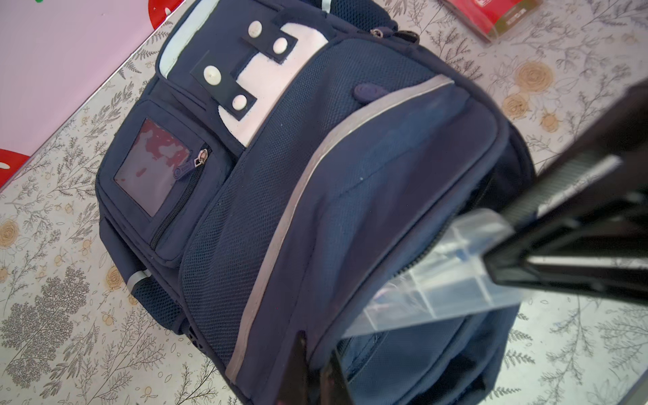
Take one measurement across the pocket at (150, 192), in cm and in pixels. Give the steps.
Actual size ≈ 12.0 cm
Opposite edges: (127, 235), (191, 120)
Apparent size = √((191 - 127)² + (235 - 120)²) = 132 px
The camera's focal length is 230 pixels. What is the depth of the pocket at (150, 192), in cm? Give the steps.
Distance = focal length × actual size / apparent size = 230 × 12.0 / 132 = 20.9 cm
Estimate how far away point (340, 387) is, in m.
0.064
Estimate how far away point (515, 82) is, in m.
0.267
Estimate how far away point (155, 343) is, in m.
0.281
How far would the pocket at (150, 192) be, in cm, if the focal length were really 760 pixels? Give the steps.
Distance = focal length × actual size / apparent size = 760 × 12.0 / 132 = 69.1 cm
